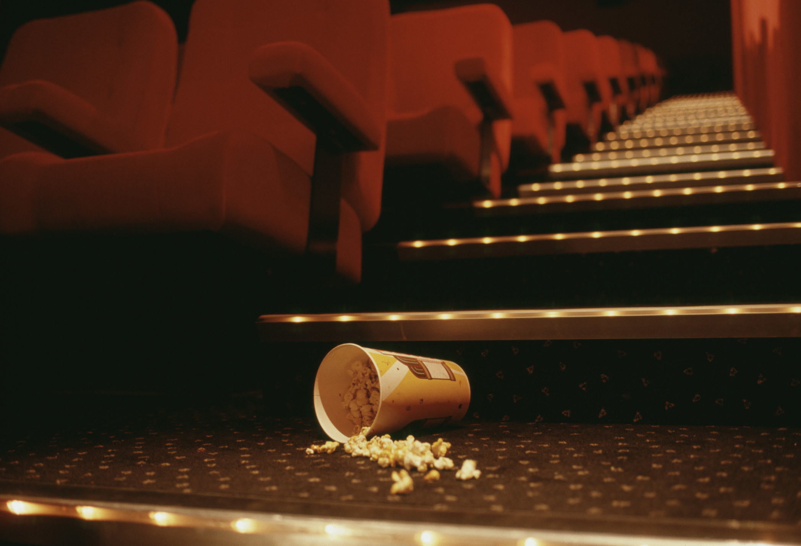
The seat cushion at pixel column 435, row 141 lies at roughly 3.46 metres from the camera.
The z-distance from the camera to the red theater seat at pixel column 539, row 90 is 4.45 metres.
